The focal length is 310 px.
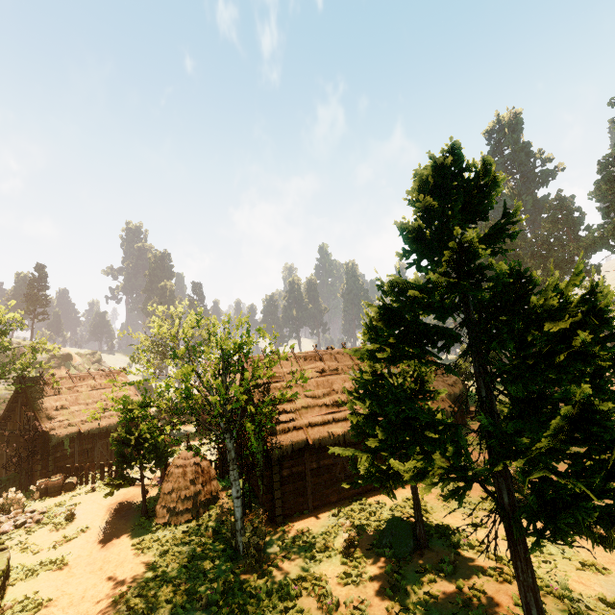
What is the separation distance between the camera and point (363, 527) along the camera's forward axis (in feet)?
43.1

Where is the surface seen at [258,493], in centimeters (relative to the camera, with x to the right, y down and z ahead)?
(-269, 1030, 1703)

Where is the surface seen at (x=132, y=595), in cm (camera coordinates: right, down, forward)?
(-629, 1032, 1103)

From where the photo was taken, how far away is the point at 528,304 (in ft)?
22.6

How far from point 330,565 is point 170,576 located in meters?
6.13

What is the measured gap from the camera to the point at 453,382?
27141 millimetres

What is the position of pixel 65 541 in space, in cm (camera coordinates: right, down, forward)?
(-1183, 1145, 1505)

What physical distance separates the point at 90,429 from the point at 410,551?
82.3 feet

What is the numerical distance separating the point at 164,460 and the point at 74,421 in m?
12.1

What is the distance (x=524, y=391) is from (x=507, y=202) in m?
88.7

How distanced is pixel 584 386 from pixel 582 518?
189 centimetres

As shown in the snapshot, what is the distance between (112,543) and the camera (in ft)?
48.1

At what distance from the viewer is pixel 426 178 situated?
22.9 feet

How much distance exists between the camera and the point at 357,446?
55.6 feet

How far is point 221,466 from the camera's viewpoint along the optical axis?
20.4 metres

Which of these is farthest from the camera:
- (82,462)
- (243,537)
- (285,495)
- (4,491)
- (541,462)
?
(82,462)

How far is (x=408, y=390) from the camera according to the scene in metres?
11.0

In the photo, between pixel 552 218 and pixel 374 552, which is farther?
pixel 552 218

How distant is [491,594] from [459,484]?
28.9 ft

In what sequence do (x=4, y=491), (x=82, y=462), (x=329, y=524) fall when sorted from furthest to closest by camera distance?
(x=82, y=462), (x=4, y=491), (x=329, y=524)

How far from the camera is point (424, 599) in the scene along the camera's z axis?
8914mm

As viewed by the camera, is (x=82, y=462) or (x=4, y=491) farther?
(x=82, y=462)

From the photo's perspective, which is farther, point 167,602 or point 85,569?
point 85,569
